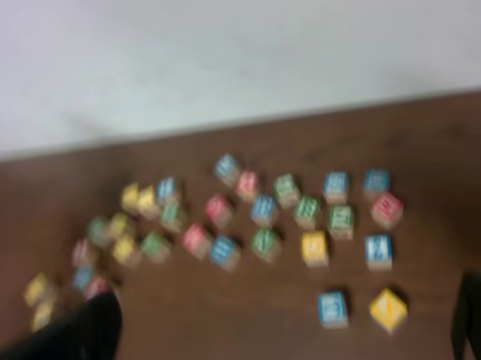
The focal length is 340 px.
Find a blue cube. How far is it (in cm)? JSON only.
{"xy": [378, 242], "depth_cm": 42.0}
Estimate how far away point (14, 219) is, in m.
0.722
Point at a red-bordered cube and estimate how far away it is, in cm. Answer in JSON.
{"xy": [387, 206], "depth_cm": 44.1}
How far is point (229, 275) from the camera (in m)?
0.494
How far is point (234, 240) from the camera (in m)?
0.523
